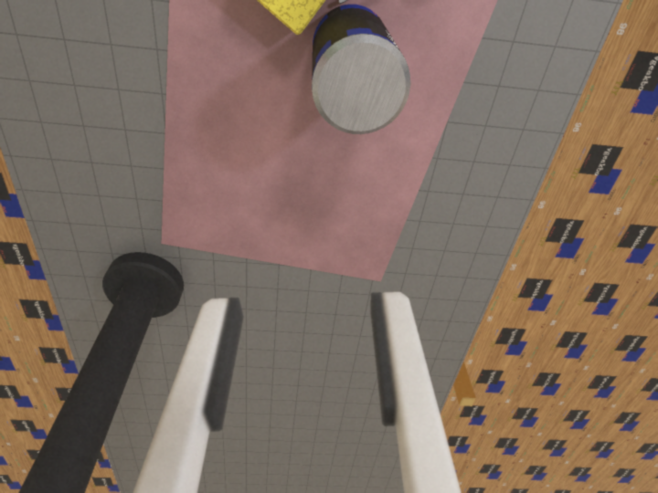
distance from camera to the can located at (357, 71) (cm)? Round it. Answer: 29
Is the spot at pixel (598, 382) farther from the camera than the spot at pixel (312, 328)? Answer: yes
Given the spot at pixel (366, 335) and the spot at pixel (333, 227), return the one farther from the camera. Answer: spot at pixel (366, 335)
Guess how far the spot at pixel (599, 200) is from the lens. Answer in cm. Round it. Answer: 160
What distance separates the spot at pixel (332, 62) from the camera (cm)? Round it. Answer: 29
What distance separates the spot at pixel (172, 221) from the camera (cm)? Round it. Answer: 50
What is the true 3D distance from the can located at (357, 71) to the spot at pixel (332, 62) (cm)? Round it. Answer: 2
